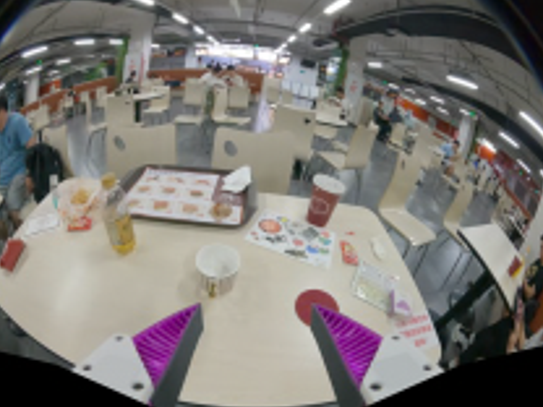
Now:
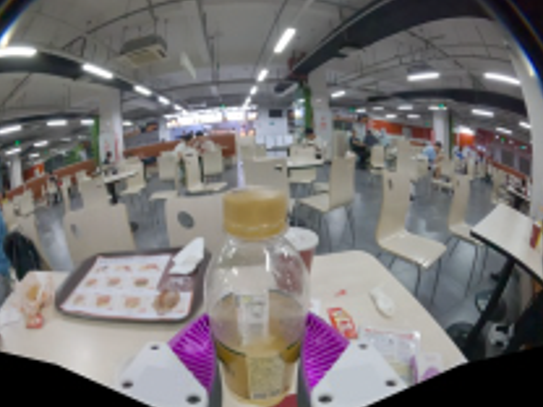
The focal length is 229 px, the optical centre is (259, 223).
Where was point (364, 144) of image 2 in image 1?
[387, 118]
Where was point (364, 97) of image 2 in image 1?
[399, 76]
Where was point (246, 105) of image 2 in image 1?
[280, 49]
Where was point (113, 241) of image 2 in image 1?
[157, 156]
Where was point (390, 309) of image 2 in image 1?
[382, 254]
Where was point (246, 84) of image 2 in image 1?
[286, 31]
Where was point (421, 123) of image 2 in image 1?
[448, 120]
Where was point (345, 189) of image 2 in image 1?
[362, 155]
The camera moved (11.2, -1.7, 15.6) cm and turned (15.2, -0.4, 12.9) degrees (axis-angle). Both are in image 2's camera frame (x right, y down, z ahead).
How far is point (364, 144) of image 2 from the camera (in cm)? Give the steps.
Same point in image 1: (387, 118)
Lens distortion: too large to triangulate
Depth: about 564.3 cm
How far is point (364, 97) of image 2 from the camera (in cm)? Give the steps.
Same point in image 1: (399, 76)
Lens distortion: too large to triangulate
Depth: about 661.5 cm
